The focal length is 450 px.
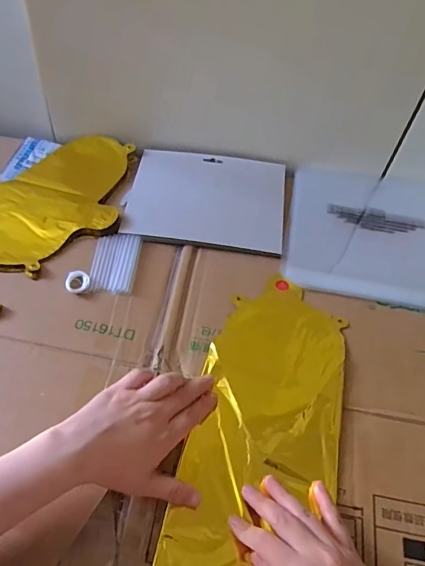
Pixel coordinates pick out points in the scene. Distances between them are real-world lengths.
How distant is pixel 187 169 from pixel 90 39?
191 millimetres

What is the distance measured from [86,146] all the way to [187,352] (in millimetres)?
351

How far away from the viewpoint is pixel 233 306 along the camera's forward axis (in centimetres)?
49.4

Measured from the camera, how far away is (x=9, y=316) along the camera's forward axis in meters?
0.46

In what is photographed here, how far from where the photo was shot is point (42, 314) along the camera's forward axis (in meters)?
0.46

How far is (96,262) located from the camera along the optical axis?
0.51m

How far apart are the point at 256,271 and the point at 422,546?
0.31 m

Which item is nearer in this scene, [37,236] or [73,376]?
[73,376]

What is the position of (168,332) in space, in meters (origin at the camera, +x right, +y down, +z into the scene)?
(-0.049, 0.055, 0.465)

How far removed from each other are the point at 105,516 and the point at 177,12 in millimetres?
562

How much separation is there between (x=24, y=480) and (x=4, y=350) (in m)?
0.17

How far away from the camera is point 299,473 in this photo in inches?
15.13

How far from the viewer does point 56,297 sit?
1.562 feet

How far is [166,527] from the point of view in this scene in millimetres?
344

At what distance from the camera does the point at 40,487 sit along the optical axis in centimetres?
29.4

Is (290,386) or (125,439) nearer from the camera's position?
(125,439)

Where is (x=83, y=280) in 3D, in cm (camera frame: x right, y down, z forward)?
(-14.5, 0.1, 48.7)

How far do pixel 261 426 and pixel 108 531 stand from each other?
164 millimetres

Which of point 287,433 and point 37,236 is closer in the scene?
point 287,433

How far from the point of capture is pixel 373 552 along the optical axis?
35.7 centimetres

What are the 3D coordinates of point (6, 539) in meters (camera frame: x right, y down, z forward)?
(-0.165, 0.206, 0.319)

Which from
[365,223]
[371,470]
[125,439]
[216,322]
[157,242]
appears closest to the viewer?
[125,439]

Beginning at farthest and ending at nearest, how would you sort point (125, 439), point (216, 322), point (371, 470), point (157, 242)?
point (157, 242) → point (216, 322) → point (371, 470) → point (125, 439)
